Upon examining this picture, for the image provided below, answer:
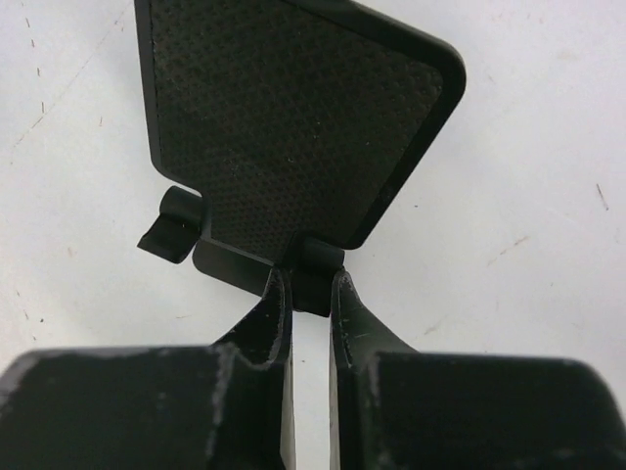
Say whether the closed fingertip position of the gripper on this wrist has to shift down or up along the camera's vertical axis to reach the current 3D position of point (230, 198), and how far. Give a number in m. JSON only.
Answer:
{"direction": "up", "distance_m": 0.031}

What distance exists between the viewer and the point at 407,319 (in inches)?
8.03

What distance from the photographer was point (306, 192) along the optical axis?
5.00 inches

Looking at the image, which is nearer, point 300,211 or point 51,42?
point 300,211

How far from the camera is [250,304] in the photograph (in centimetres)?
21.5

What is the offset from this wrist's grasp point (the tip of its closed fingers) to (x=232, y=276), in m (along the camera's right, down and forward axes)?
(-0.042, 0.002, 0.044)

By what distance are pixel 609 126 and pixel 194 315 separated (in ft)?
0.770

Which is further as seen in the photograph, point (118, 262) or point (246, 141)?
point (118, 262)

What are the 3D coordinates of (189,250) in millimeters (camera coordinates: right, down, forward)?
(-43, 4, 128)

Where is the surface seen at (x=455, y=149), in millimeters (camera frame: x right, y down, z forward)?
(69, -44, 190)

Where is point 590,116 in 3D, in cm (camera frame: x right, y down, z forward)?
(13.0, -5.8, 18.0)

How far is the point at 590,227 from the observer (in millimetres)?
186

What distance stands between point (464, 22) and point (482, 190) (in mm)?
81

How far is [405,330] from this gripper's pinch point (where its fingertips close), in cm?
8.0

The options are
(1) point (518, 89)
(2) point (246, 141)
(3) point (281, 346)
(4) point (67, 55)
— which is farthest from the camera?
(4) point (67, 55)

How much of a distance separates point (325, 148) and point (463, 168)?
104 mm

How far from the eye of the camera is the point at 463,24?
0.182m

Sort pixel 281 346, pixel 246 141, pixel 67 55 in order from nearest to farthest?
1. pixel 281 346
2. pixel 246 141
3. pixel 67 55

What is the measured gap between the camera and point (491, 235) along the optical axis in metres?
0.193

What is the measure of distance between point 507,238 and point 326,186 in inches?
4.57

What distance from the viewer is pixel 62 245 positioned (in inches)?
8.90

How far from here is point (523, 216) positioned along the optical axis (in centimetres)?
18.9

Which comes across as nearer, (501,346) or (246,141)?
(246,141)

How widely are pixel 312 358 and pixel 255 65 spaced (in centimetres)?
16.0

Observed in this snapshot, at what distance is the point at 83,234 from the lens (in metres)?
0.223

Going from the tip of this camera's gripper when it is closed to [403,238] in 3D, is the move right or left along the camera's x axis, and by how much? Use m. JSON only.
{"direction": "right", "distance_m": 0.046}

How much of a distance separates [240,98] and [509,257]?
0.505ft
